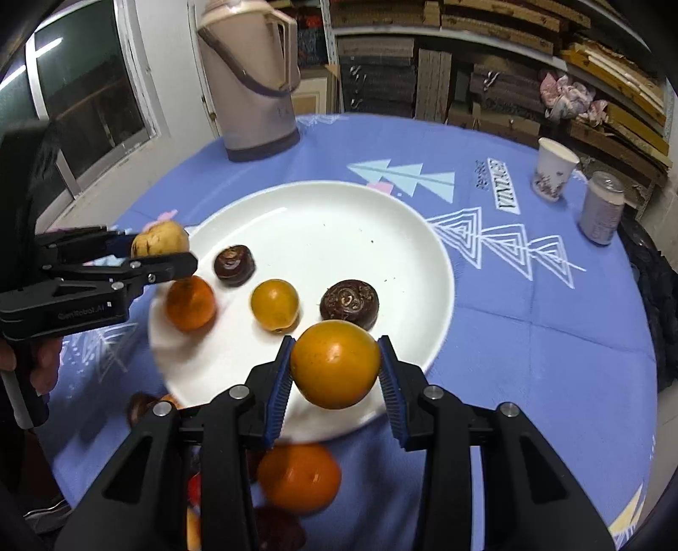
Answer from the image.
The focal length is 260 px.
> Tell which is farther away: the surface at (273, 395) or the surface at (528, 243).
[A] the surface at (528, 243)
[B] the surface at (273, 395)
A
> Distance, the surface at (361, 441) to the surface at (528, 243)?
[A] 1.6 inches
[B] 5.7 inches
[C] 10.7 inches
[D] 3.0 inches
C
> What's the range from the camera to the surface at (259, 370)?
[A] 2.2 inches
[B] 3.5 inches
B
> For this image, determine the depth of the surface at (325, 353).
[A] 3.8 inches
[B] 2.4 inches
A
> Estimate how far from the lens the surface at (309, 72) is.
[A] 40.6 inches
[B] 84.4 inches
A
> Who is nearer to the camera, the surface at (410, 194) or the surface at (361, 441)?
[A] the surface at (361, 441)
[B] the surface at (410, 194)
A
